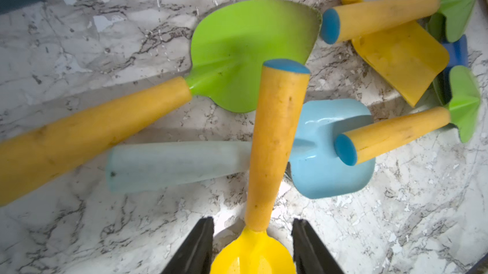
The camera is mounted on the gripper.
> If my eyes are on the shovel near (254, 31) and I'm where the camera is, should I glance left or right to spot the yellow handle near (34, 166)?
left
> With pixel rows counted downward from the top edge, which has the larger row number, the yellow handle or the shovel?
the yellow handle
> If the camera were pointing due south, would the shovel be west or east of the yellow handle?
west
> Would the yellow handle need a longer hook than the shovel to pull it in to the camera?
no
